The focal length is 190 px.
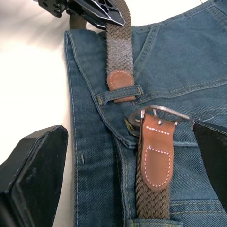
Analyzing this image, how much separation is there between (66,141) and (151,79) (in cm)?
15.3

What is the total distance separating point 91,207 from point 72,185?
0.029 meters

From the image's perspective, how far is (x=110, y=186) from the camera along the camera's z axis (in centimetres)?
15.4

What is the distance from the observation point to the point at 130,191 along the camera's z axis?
0.134 m

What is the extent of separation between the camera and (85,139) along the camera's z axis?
0.179m

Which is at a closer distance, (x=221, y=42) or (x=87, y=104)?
(x=87, y=104)

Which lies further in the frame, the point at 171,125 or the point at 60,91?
the point at 60,91

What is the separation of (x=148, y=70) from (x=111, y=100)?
0.072 meters

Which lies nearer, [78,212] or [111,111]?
[78,212]

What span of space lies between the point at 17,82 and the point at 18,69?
2.5 cm

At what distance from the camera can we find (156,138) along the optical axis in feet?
0.463

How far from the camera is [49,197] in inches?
2.80

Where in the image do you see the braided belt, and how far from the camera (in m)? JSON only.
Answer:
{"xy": [119, 38], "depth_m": 0.220}

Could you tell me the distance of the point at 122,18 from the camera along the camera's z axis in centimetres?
22.3

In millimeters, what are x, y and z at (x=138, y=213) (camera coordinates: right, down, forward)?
(17, 68, 125)

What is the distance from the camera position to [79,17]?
9.64 inches

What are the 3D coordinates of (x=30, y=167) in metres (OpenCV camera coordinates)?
(-0.027, 0.018, 0.061)

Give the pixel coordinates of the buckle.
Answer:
[157,114]

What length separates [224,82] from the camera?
226 millimetres
